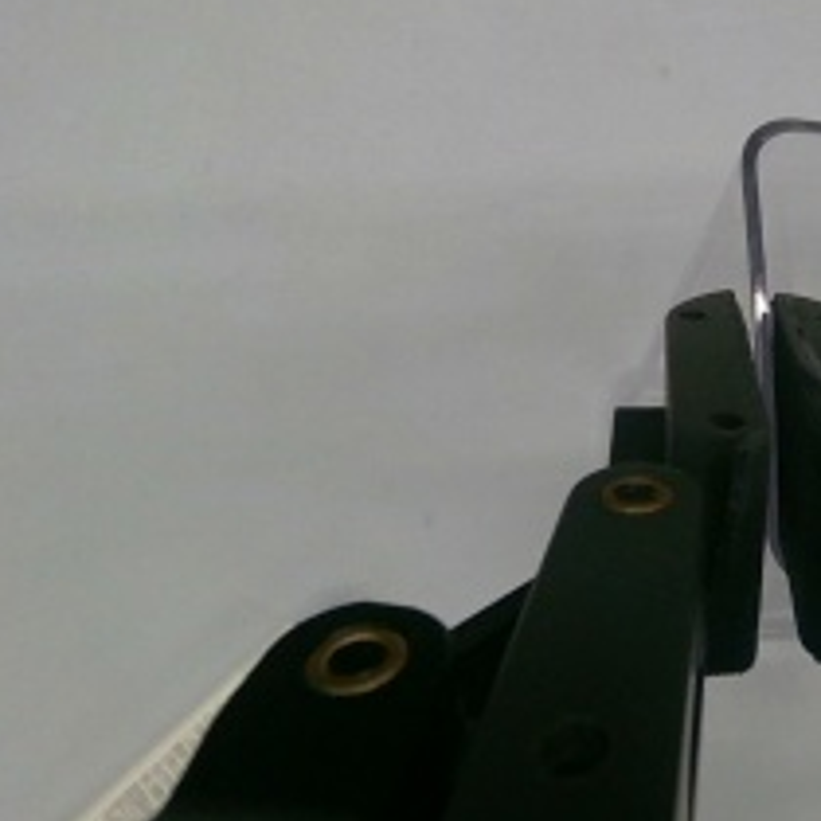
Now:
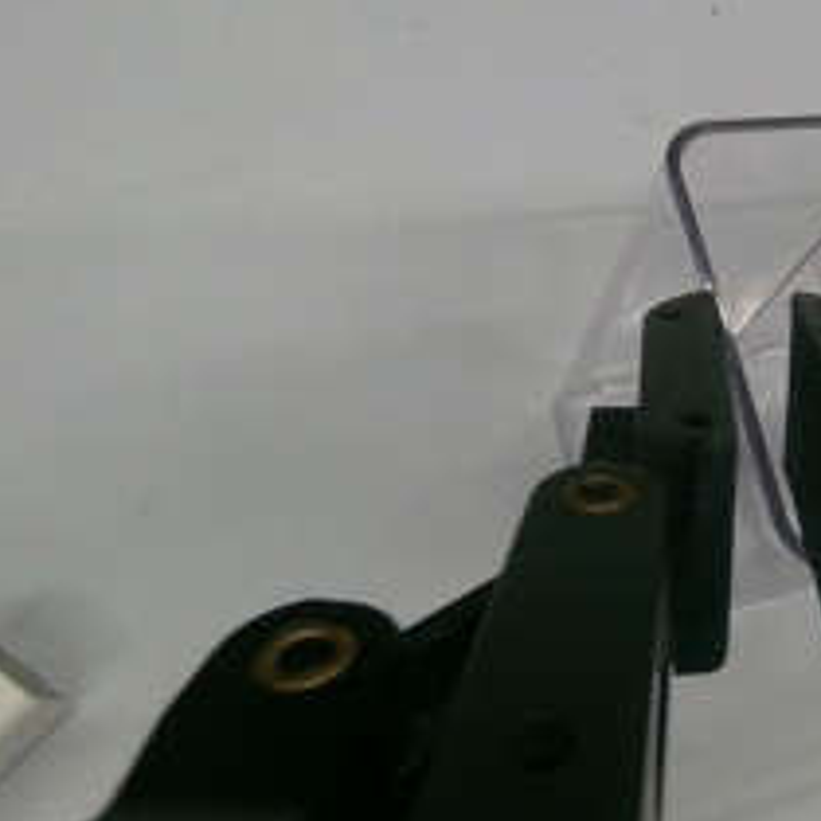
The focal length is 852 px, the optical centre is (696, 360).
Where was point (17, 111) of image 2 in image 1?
[325, 158]
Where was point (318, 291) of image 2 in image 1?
[572, 331]
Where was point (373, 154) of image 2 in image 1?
[621, 202]
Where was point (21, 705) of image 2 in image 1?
hidden
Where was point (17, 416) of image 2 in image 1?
[324, 434]
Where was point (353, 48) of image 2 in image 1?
[604, 100]
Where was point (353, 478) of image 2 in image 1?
hidden
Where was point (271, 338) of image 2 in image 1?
[532, 374]
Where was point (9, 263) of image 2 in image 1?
[319, 296]
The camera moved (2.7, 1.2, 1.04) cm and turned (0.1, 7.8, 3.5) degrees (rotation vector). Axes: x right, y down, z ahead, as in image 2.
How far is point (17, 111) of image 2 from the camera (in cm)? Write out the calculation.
Same point in image 1: (325, 158)
Lens distortion: too large to triangulate
Depth ≈ 18.8 cm
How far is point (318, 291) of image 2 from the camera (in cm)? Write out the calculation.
Same point in image 1: (572, 331)
Lens distortion: small
With the camera's turn undone = (572, 331) rotated by (-0.1, -7.8, -3.5) degrees = (449, 343)
Shift in x = 449 - 318 = 131 px
Pixels from centre = 449 - 696 = -247 px
Depth = (focal length × move right - pixels from centre × move ahead) / shift = (852 × 2.7 - (-247) × 1.04) / 131 = (2300.4 - (-256.88)) / 131 = 2557.28 / 131 = 19.5 cm
